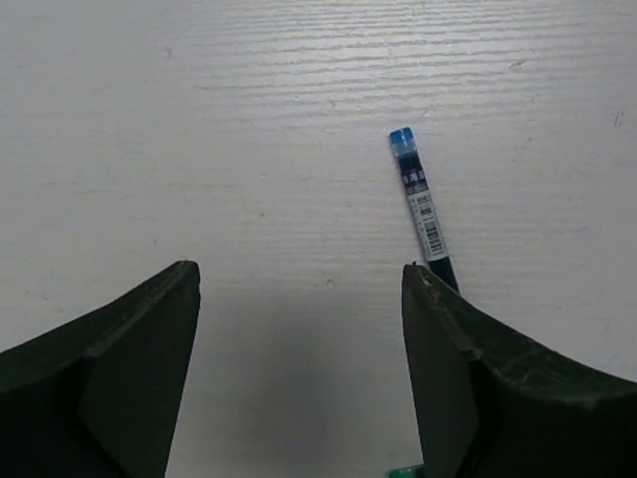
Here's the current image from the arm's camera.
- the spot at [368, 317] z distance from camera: 250 mm
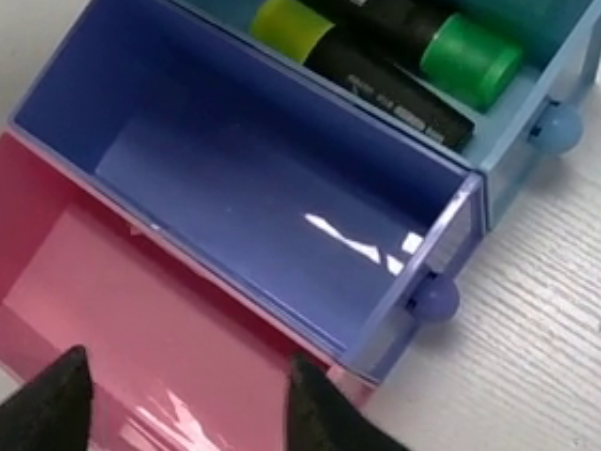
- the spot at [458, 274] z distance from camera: 339 mm
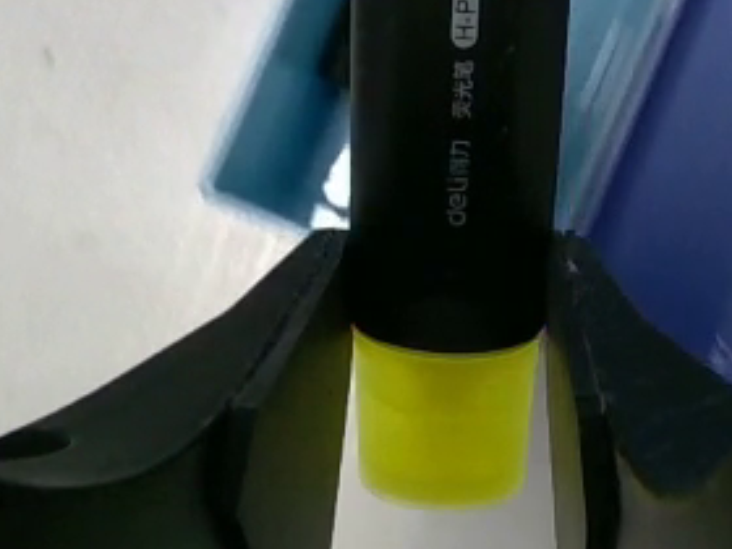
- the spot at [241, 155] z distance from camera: 224 mm
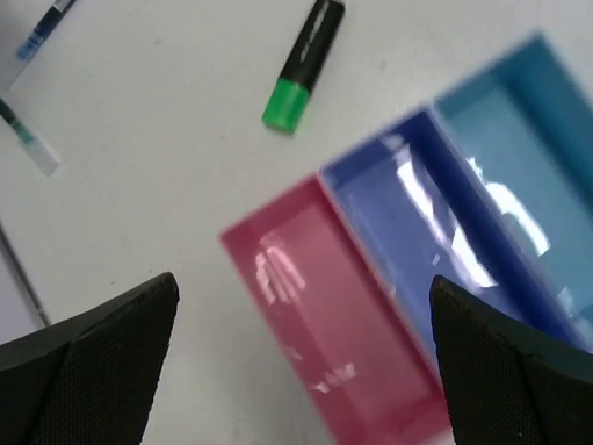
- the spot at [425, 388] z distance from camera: 311 mm
